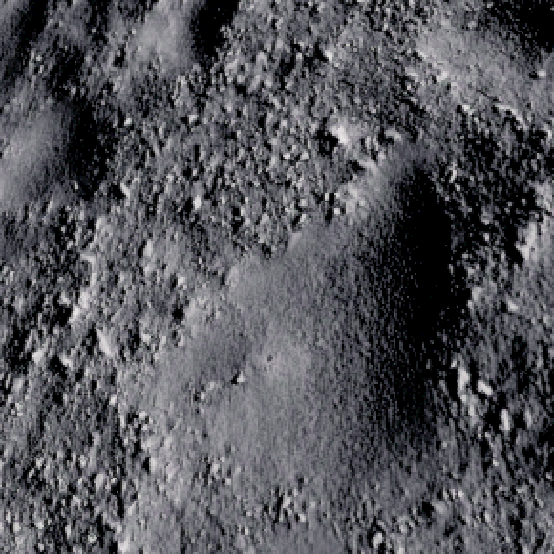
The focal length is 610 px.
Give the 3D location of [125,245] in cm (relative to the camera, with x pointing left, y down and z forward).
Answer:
(83, -19, 345)

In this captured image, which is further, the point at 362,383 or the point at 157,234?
the point at 157,234

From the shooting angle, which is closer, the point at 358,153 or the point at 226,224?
the point at 358,153

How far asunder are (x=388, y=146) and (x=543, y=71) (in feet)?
2.52

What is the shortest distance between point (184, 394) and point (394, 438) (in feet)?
3.36

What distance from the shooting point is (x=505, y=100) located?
106 inches

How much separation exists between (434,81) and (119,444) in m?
2.30

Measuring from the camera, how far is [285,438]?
256 cm

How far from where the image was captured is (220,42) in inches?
149

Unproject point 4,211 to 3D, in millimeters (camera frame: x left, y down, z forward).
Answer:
(1767, -446, 4106)

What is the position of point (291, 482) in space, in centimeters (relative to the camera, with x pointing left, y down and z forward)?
(-7, 81, 247)

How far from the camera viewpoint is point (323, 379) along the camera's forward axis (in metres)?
2.58

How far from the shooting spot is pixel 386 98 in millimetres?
3014

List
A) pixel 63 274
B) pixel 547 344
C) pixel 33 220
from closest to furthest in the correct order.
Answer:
pixel 547 344 → pixel 63 274 → pixel 33 220

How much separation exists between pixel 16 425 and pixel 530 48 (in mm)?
3160

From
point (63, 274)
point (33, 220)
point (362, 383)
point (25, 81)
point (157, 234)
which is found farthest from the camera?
point (25, 81)

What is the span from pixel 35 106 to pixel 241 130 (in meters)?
1.92

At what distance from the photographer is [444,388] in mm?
2328

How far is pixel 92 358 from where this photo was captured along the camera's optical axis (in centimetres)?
323

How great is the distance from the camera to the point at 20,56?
4.84 metres

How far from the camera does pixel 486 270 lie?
2.43 m

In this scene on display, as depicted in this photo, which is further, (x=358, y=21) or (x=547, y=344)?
(x=358, y=21)

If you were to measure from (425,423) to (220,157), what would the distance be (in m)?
1.84
